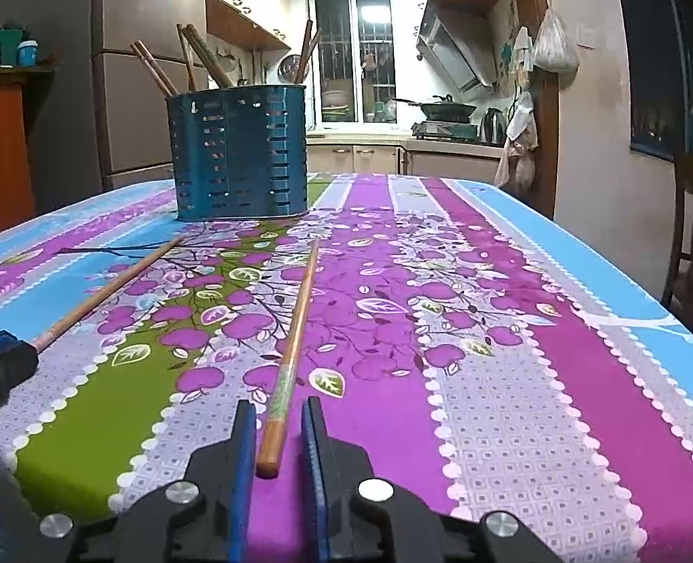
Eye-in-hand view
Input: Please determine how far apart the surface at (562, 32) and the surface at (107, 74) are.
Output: Roughly 151.8 cm
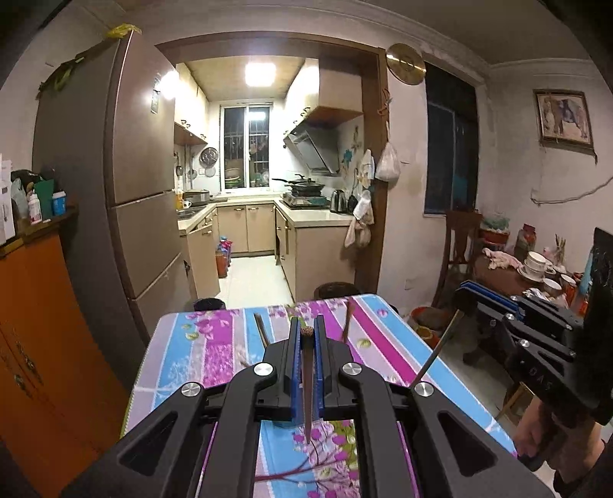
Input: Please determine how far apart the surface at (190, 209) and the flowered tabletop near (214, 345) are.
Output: Roughly 232.3 cm
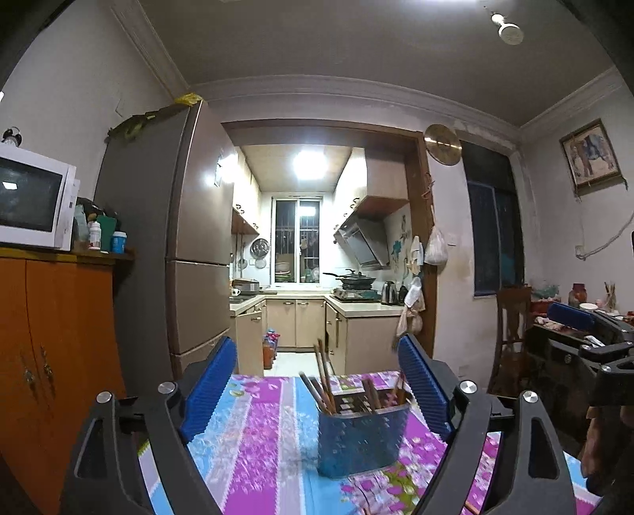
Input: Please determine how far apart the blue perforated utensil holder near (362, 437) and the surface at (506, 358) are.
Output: Roughly 190.7 cm
